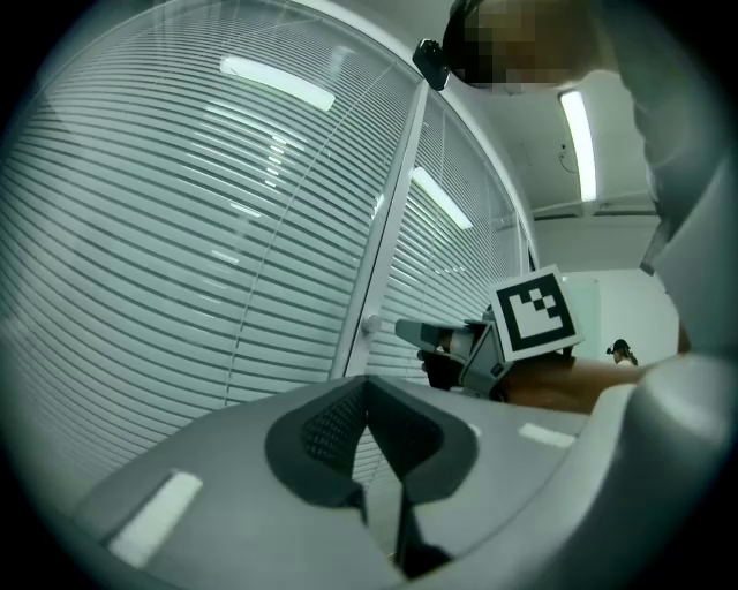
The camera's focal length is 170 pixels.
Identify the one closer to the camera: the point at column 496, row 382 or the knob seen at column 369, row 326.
point at column 496, row 382
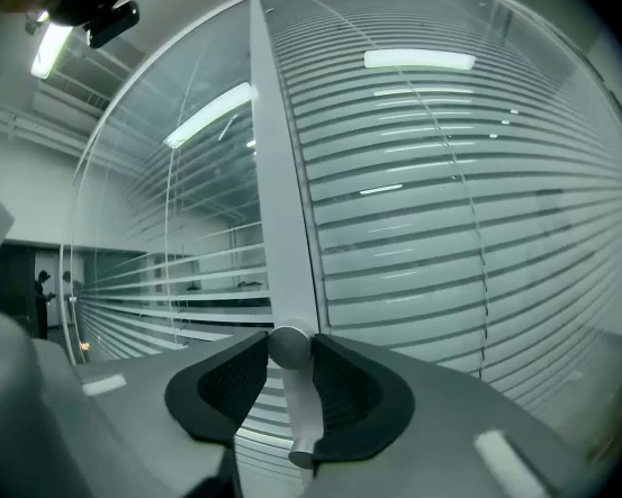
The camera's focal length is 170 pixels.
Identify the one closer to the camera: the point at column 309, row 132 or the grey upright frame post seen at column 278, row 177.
grey upright frame post seen at column 278, row 177
